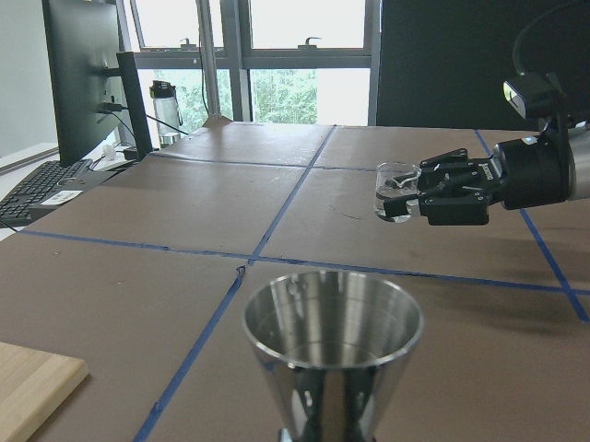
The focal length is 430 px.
Q1. State how much farther from the camera pixel <109, 49> is than the cup at <396, 191>. (Unit: metres) Digits only.
A1. 0.580

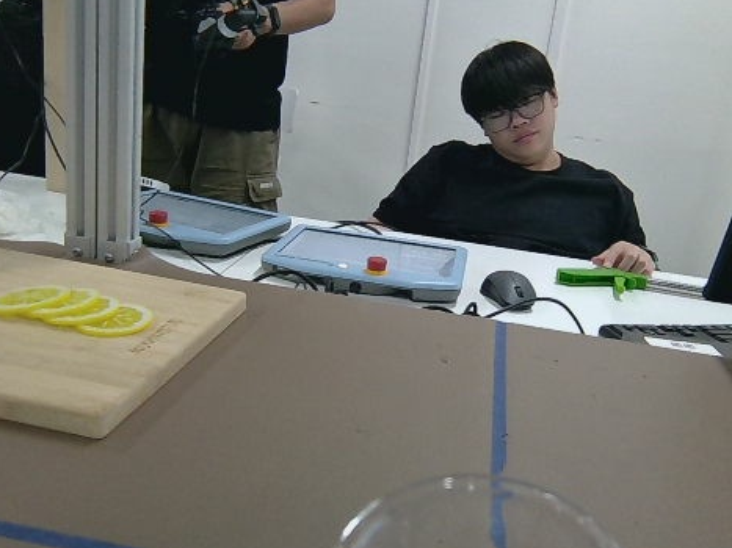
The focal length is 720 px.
Q2. State how much farther from the camera pixel <397, 144> is than pixel <366, 326>. (Unit: metres) Digits only.
A2. 1.922

